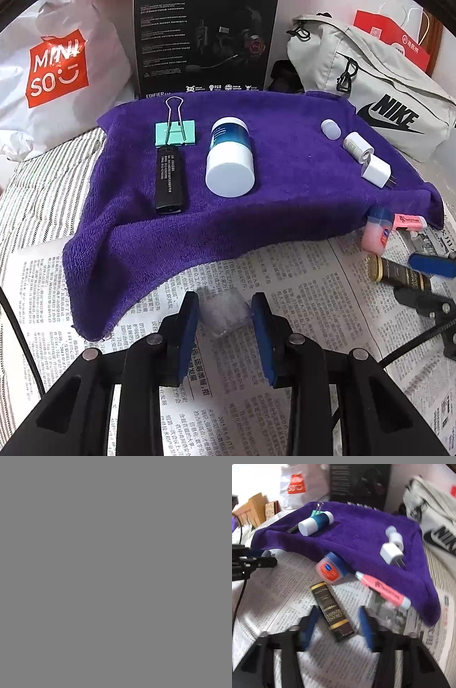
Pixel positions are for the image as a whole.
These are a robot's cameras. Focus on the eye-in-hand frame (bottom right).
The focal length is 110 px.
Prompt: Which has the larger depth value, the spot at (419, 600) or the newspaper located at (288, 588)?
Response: The newspaper located at (288, 588) is further away.

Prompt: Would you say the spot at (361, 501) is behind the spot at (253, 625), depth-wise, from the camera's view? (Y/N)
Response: Y.

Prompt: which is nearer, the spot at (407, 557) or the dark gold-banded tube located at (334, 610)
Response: Should be the dark gold-banded tube located at (334, 610).

